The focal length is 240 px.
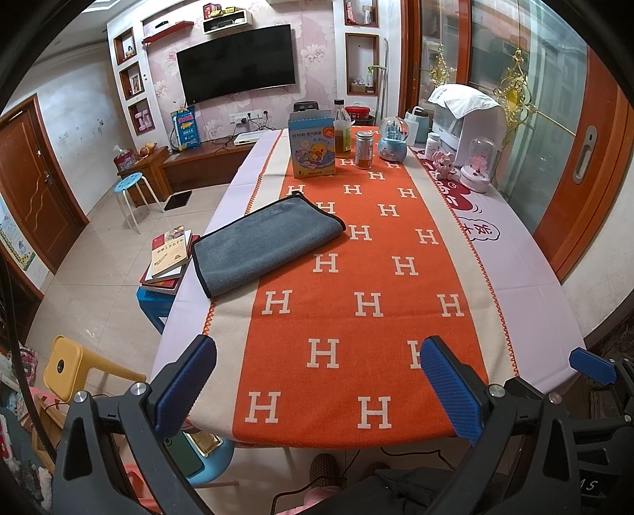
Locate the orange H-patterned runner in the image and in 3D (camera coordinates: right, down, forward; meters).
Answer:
(369,277), at (0.095, 0.016, 0.424)

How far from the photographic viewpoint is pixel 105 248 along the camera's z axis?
1.75m

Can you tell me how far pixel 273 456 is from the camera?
780 millimetres

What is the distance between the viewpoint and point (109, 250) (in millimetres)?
1729

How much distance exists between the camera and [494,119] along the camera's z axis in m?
0.52

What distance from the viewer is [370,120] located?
6.051 feet

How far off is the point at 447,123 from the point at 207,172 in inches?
83.69

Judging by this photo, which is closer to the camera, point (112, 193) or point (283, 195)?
point (283, 195)

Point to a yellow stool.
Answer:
[75,369]

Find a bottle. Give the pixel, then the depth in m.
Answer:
[343, 131], 0.683 m

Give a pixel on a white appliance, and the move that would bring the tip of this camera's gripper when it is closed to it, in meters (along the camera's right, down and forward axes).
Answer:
(464, 119), offset (0.471, -0.507, 0.426)

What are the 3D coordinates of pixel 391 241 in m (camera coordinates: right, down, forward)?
(0.156, -0.057, 0.484)

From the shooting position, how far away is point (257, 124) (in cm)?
208.2

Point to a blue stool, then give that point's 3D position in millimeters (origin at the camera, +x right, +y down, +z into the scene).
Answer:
[154, 303], at (-596, 129, 758)

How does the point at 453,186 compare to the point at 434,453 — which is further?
the point at 434,453

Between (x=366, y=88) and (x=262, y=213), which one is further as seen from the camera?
(x=366, y=88)

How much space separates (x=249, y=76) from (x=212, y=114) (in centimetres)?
57.4

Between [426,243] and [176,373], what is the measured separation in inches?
19.75

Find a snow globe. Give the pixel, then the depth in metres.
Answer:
(392, 139), 0.685 metres

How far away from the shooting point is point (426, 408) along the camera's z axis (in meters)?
0.27

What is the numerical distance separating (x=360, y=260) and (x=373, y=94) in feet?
6.94

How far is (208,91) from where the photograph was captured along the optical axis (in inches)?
67.26

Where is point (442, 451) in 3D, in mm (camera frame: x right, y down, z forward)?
(558, 801, 735)
